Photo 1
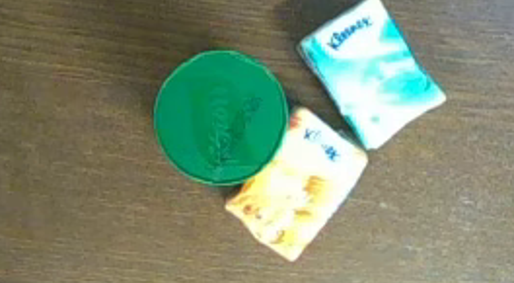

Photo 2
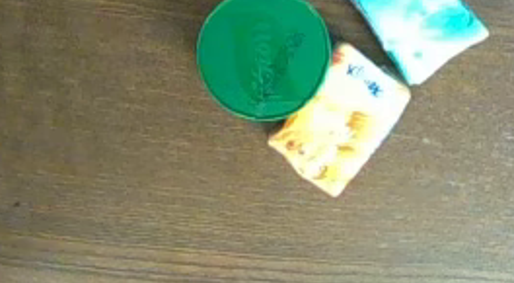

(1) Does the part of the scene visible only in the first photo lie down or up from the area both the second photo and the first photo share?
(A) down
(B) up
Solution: B
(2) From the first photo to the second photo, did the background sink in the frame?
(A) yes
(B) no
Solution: B
